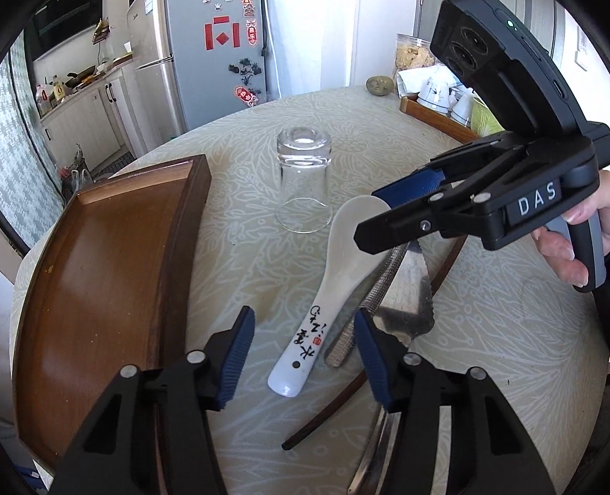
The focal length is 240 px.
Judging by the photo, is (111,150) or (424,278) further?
(111,150)

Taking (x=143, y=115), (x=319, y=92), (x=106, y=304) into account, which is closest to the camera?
(x=106, y=304)

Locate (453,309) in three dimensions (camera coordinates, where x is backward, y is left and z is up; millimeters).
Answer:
(-132, -98, -41)

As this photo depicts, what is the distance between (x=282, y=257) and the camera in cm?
15.7

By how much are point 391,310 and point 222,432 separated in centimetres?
11.8

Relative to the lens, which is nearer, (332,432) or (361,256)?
(332,432)

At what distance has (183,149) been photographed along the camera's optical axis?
0.847ft

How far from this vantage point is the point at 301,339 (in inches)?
4.43

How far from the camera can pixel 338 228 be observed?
6.18 inches

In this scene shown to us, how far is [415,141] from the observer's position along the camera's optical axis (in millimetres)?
272

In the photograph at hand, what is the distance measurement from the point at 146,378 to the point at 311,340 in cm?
7.8

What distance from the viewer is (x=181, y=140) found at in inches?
10.84

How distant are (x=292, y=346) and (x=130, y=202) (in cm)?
19.9

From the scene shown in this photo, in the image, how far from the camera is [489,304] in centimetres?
13.2

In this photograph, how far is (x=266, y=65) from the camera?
722 mm

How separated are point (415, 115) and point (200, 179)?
14.05 inches

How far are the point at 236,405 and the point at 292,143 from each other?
0.14 metres

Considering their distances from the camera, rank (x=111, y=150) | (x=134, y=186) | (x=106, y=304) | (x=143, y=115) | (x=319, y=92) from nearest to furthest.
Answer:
1. (x=106, y=304)
2. (x=134, y=186)
3. (x=319, y=92)
4. (x=143, y=115)
5. (x=111, y=150)

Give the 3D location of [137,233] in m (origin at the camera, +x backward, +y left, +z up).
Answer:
(-0.158, 0.135, 0.012)

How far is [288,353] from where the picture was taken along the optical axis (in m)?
0.11

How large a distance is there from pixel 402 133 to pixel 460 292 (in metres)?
0.24

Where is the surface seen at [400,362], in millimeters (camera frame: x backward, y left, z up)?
(-73, -34, -41)

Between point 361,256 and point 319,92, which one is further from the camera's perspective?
point 319,92
